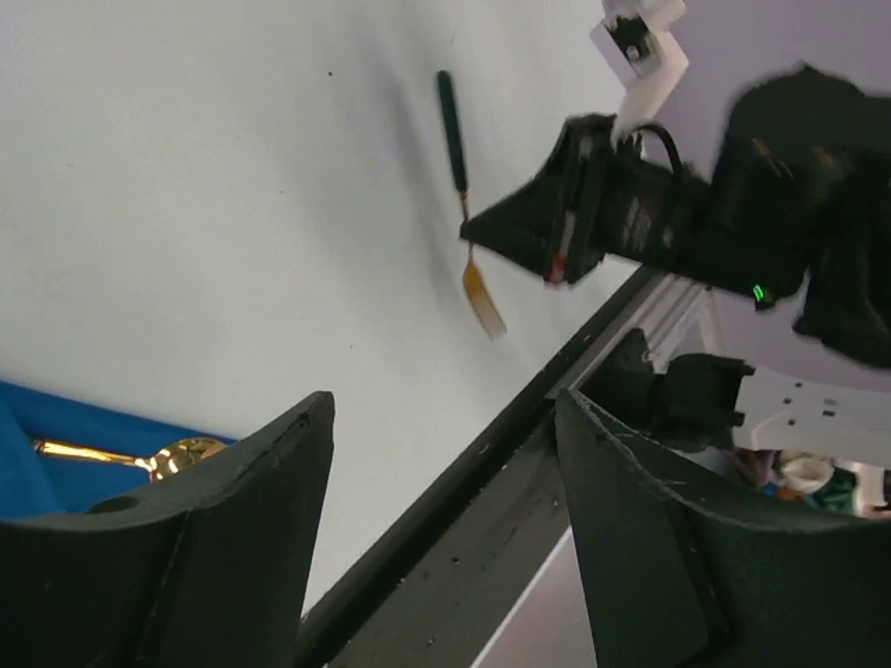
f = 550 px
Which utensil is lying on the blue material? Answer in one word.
Spoon
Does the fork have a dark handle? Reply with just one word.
Yes
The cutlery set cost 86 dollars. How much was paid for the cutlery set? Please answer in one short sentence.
The cutlery set cost 86 dollars.
How far must I translate sideways so my jaws align with the black rail at [460, 459]? Round it. Write numbers in words.
right: one centimetre
how far in front of the tool tip is the black rail at [460, 459], along the approach
Round it. Write numbers in words.
thirteen centimetres
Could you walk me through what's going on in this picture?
A camera mounted by a gripper looks down at a white tabletop, with two dark jaws in the foreground. Another black and white robot arm reaches over a fork with a dark handle and gold-coloured tines, while a shiny gold spoon lies on blue material at the left. Beyond the dark edge of the table there is a pale purplish surface and some blurry clutter.
